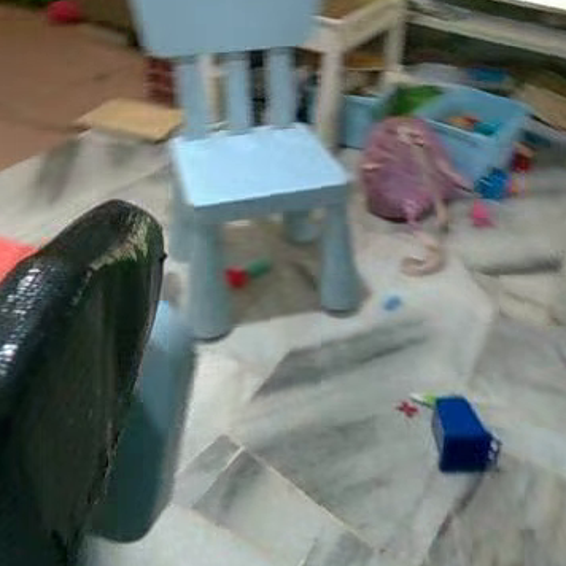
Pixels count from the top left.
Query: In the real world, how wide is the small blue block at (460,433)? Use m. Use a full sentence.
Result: The width across the small blue block at (460,433) works out to 0.086m.
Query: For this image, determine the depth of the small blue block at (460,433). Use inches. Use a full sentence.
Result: The camera is separated from the small blue block at (460,433) by 39.6in.
